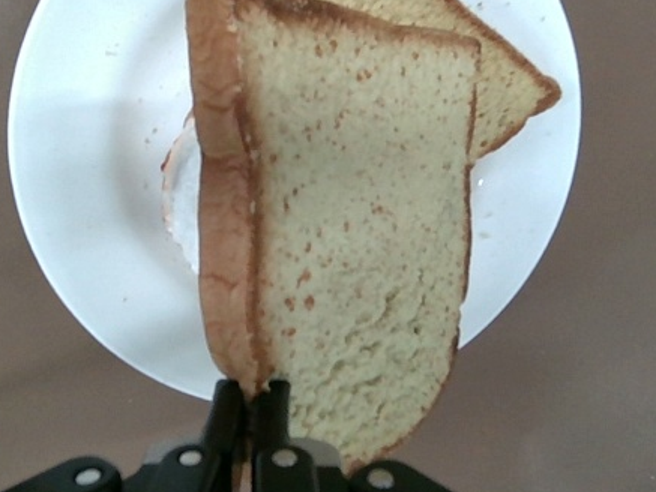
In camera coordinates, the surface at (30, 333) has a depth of 25.8 centimetres.
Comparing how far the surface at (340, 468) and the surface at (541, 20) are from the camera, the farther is the surface at (541, 20).
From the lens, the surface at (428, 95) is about 18.0 centimetres away.
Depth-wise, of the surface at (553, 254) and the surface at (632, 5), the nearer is the surface at (632, 5).
